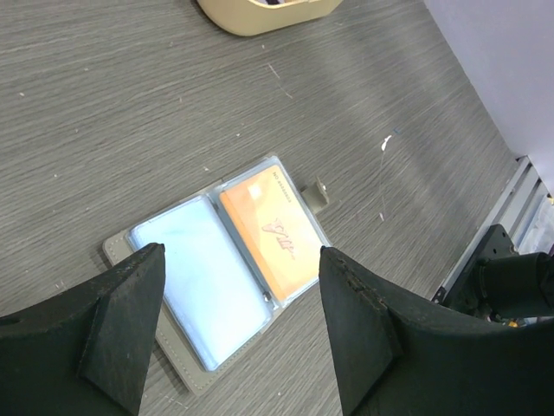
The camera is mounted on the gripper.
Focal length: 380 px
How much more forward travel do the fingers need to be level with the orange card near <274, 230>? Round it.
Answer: about 3 inches
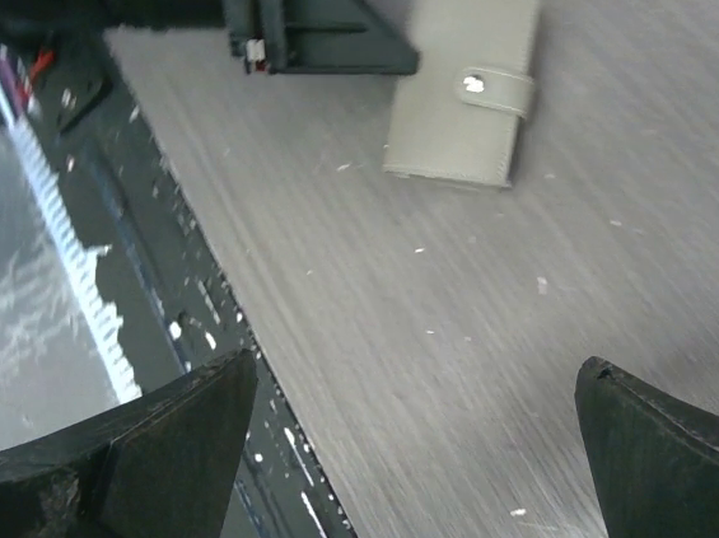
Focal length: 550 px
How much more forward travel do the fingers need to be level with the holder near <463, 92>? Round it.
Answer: about 8 inches
